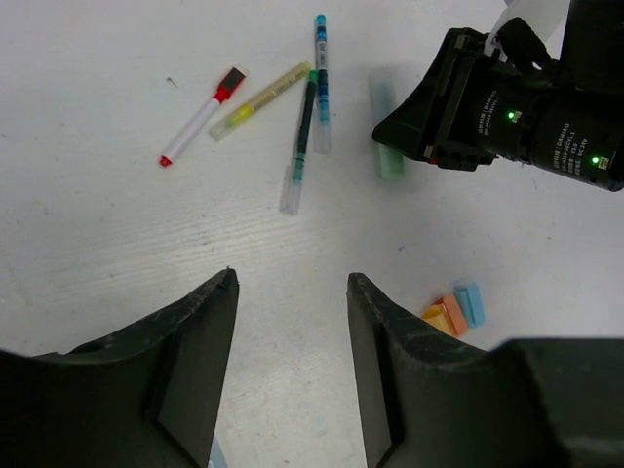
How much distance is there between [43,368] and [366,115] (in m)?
0.381

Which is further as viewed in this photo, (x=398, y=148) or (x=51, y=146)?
(x=398, y=148)

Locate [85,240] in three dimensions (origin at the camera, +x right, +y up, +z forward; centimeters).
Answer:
(-16.0, -0.2, 27.7)

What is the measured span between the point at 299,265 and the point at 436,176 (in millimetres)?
187

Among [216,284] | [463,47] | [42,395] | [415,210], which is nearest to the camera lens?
[42,395]

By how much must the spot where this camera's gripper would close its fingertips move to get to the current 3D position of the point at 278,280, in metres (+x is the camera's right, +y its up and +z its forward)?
(-0.017, -0.020, 0.180)

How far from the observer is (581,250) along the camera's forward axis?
489 mm

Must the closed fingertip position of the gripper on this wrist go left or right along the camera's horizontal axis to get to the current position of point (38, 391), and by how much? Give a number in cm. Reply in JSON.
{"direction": "left", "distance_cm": 2.7}

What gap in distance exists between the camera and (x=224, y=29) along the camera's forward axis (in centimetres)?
34.0

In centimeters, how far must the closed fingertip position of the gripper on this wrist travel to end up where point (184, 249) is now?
17.8

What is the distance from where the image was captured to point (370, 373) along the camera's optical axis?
0.095 meters

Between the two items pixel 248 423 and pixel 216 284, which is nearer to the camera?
pixel 216 284

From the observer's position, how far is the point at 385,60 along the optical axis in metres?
0.405

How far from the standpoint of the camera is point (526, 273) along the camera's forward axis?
444 mm

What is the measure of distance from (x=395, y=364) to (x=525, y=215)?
0.463m

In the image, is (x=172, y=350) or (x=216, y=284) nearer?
(x=172, y=350)

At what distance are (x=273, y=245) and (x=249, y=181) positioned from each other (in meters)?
0.058

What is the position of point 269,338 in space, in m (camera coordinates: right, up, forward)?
(-0.029, -0.084, 0.320)

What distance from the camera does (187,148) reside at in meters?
0.314

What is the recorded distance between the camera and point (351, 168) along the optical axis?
0.372m

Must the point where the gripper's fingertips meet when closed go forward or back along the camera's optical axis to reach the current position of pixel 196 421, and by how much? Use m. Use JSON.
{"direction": "back", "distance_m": 0.051}

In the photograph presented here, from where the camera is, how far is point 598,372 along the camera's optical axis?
3.2 cm

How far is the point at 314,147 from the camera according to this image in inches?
14.11

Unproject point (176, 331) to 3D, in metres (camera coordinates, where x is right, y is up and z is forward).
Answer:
(-0.029, -0.021, 0.087)

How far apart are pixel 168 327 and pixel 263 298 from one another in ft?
0.769

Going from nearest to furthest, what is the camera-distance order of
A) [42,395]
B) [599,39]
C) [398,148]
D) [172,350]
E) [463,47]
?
1. [42,395]
2. [172,350]
3. [599,39]
4. [463,47]
5. [398,148]

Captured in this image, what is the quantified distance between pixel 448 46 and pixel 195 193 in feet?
0.739
